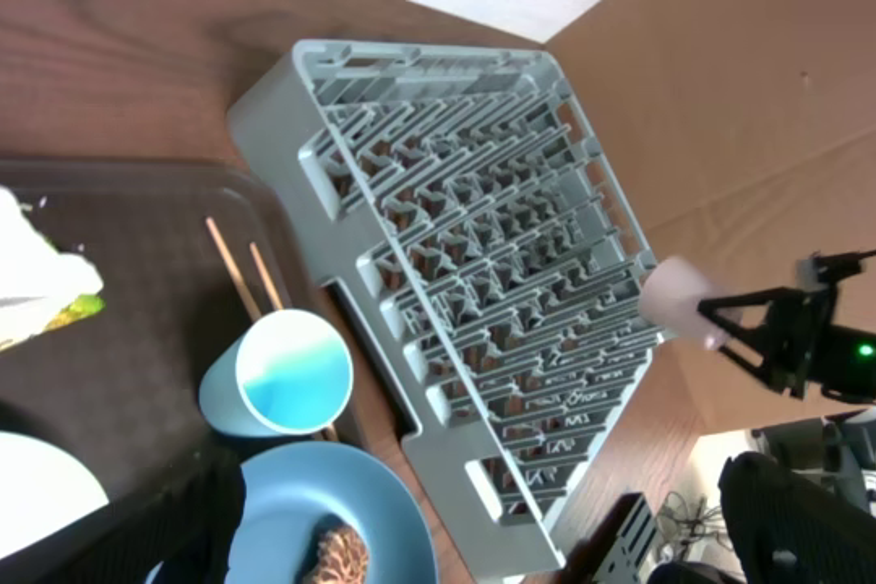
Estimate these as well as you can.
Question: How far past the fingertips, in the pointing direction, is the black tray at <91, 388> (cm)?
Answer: Approx. 18.1 centimetres.

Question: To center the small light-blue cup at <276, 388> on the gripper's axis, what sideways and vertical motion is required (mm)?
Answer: Shift 150 millimetres to the left and 154 millimetres down.

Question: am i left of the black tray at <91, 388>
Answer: No

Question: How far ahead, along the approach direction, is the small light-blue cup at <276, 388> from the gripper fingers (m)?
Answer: 0.235 metres or so.

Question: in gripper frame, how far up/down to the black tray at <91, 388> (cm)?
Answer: In the gripper's frame, the vertical correction needed to align with the black tray at <91, 388> is 11.5 centimetres down.

